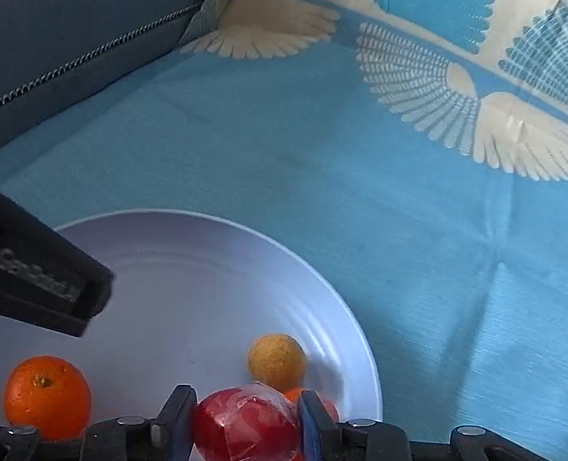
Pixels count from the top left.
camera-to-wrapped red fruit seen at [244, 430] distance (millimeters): 114
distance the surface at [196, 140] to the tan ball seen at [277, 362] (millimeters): 188
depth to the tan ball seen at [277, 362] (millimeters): 213
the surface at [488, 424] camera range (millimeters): 225
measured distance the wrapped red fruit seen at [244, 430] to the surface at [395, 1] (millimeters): 483
